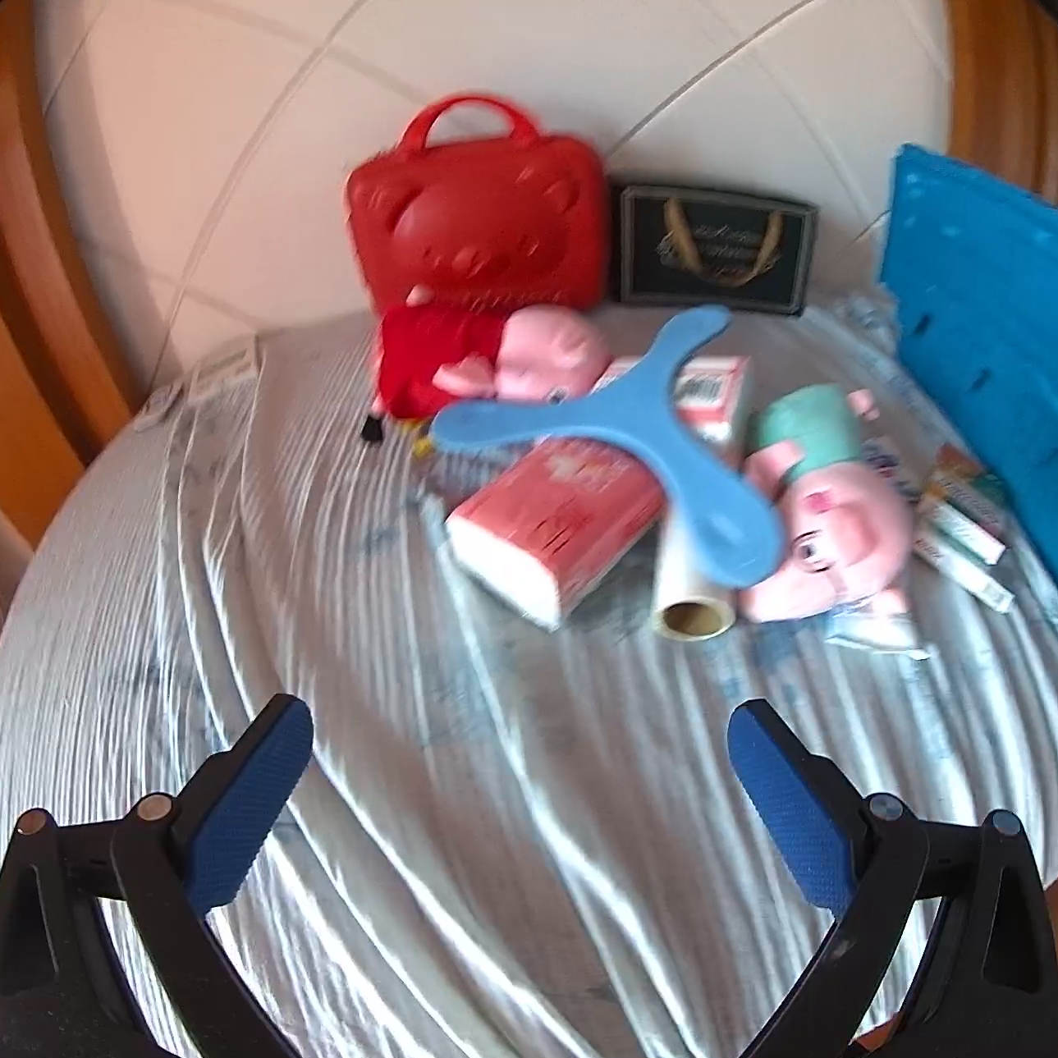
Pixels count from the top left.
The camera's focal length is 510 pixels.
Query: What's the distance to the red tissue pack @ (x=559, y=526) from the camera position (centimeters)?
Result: Around 28.5 cm.
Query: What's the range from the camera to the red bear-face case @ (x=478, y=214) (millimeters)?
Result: Around 440 mm.
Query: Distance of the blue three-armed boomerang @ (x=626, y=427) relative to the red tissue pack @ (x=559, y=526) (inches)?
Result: Around 3.4 in.
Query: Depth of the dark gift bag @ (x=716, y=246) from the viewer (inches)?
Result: Around 19.9 in.
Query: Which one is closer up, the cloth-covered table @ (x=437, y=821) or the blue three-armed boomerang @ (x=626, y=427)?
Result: The cloth-covered table.
